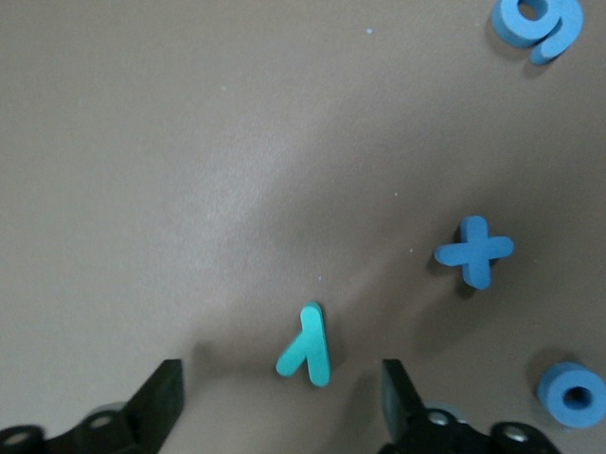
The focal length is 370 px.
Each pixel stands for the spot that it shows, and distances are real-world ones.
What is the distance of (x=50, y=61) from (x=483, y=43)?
0.186 m

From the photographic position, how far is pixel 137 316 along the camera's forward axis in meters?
0.166

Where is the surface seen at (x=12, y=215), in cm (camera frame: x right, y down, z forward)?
(-13.4, -0.7, 16.7)

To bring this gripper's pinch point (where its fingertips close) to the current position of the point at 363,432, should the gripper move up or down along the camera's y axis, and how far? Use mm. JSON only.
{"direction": "down", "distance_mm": 28}

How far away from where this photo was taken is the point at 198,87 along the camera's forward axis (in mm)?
158

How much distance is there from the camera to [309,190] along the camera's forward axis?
0.157m

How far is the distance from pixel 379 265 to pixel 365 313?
22 millimetres

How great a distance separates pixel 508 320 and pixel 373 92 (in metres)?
0.113

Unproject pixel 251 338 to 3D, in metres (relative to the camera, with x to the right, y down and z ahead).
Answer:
(-0.024, 0.048, 0.163)

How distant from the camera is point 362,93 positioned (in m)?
0.154

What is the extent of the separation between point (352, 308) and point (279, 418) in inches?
2.37

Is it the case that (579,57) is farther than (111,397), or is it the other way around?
(111,397)

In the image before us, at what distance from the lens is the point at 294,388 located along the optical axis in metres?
0.163

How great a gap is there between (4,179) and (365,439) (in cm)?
20.2

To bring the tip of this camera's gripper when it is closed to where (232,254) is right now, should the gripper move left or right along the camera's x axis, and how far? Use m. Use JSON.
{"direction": "left", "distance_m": 0.022}

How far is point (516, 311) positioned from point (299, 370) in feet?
0.318

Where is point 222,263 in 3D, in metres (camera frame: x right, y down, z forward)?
(-0.037, 0.014, 0.162)

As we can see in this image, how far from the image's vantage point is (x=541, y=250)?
15.3 centimetres

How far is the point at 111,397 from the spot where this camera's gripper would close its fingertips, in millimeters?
82

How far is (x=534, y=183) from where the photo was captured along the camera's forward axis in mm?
152

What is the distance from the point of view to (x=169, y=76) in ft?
0.519

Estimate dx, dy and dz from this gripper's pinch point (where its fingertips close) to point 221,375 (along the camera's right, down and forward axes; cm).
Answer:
(-2.8, 0.3, 0.1)

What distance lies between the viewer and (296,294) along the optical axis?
161 millimetres
